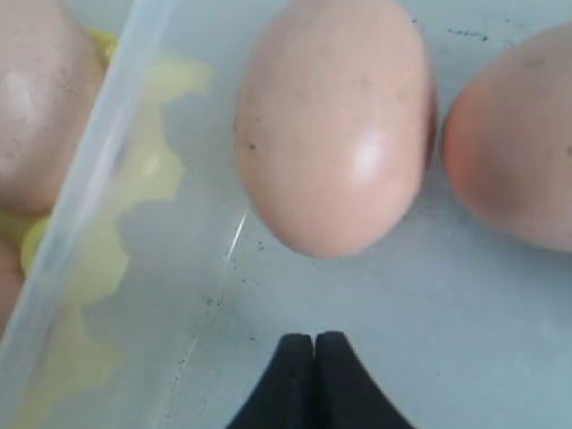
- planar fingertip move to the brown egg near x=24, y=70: Left by 54 mm, up by 63 mm.
